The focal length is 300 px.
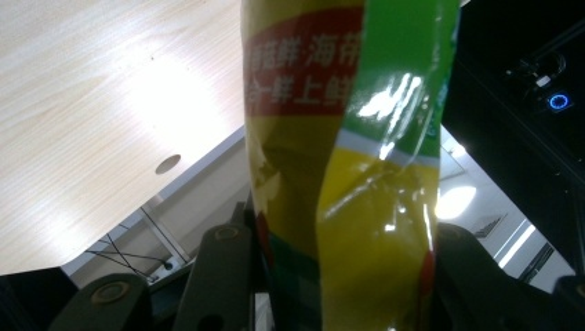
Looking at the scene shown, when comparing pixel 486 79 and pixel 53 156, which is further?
pixel 486 79

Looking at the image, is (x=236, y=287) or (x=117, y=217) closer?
(x=236, y=287)

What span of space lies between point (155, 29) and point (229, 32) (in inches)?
4.12

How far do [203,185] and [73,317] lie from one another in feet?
7.53

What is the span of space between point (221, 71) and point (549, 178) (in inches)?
49.93

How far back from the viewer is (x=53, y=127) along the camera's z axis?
27.3 centimetres

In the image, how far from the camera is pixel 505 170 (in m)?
1.18

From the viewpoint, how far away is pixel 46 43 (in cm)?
20.6

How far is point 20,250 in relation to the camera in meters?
0.41

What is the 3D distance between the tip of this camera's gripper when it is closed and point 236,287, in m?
0.06

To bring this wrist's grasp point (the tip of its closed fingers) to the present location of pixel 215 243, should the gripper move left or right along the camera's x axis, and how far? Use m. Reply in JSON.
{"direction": "left", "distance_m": 0.027}

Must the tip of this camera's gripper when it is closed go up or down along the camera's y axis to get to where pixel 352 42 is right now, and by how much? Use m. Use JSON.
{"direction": "up", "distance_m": 0.028}

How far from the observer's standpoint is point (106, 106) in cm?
30.3

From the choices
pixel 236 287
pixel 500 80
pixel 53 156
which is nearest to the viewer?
pixel 236 287

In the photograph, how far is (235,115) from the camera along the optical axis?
0.59 metres

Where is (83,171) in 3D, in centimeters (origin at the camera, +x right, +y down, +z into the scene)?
(-25.7, 0.8, 36.7)

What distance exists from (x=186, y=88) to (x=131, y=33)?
133 mm

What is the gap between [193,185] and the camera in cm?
224.1

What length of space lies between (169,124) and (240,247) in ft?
1.31

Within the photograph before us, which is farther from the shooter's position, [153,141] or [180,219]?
[180,219]

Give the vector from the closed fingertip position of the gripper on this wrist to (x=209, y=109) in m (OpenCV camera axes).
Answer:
(-0.142, -0.096, 0.369)

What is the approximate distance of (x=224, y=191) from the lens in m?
2.30

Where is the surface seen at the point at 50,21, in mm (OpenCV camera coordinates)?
(-159, -95, 196)

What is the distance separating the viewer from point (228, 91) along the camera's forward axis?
0.48 metres

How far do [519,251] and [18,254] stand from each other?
3072mm

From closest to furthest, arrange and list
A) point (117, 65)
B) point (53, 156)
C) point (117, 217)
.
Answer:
point (117, 65) < point (53, 156) < point (117, 217)

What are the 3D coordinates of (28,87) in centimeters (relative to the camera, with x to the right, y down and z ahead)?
(-19.8, -5.8, 22.3)
